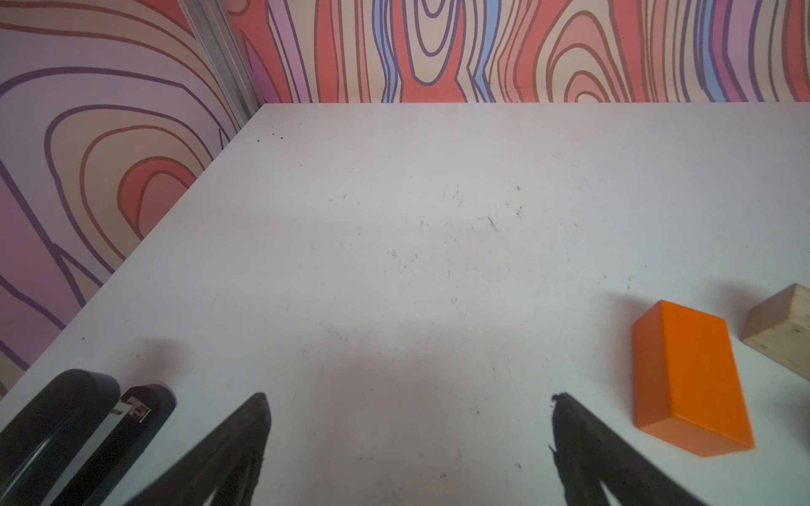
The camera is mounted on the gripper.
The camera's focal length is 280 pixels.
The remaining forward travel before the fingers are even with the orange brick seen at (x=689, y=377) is 3.0 centimeters.
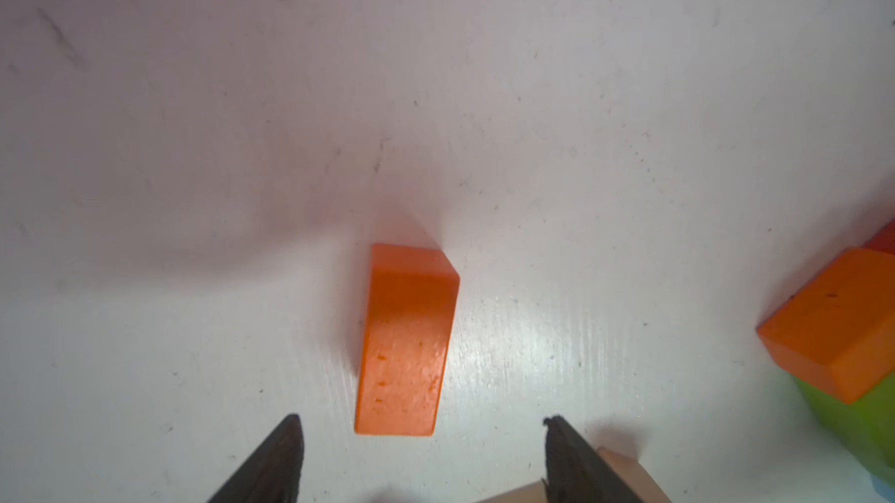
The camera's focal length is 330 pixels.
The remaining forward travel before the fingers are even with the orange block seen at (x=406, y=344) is 2.7 centimeters.
